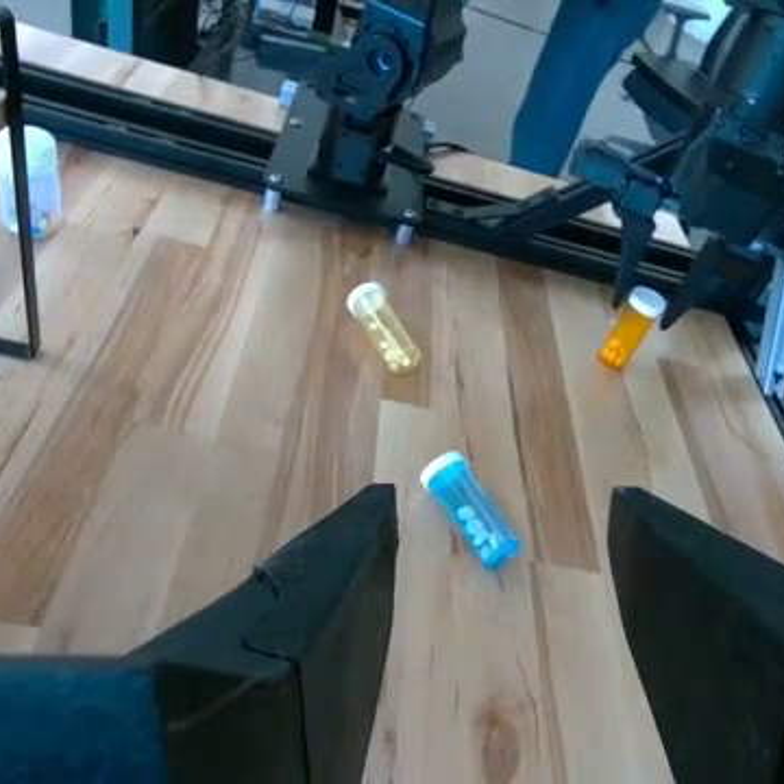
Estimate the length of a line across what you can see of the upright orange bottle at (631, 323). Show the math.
Real size: about 6.5 cm
Edges: (604, 362), (655, 292)
Size in pixels = sqrt((655 - 604)^2 + (362 - 292)^2) = 87 px
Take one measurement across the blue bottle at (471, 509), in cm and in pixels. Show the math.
Real size: about 6.8 cm
Edges: (434, 458), (510, 561)
Size in pixels = sqrt((510 - 434)^2 + (561 - 458)^2) = 128 px
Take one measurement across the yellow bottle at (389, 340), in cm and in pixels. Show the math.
Real size: about 6.8 cm
Edges: (359, 287), (407, 372)
Size in pixels = sqrt((407 - 359)^2 + (372 - 287)^2) = 98 px
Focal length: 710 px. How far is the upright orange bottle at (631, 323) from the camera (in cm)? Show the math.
Distance from the camera = focal length * real size / size in pixels = 710 * 6.5 / 87 = 53.0 cm
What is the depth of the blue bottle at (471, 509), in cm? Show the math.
Distance from the camera = focal length * real size / size in pixels = 710 * 6.8 / 128 = 37.7 cm
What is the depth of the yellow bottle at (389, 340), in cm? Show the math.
Distance from the camera = focal length * real size / size in pixels = 710 * 6.8 / 98 = 49.3 cm
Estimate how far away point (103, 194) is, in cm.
50.0
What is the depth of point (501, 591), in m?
0.37
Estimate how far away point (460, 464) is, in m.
0.39
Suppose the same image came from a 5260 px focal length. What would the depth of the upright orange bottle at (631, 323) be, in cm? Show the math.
Distance from the camera = focal length * real size / size in pixels = 5260 * 6.5 / 87 = 393.0 cm
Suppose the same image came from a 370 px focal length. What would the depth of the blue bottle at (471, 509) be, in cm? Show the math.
Distance from the camera = focal length * real size / size in pixels = 370 * 6.8 / 128 = 19.7 cm
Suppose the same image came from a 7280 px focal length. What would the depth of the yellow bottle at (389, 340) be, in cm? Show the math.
Distance from the camera = focal length * real size / size in pixels = 7280 * 6.8 / 98 = 505.1 cm
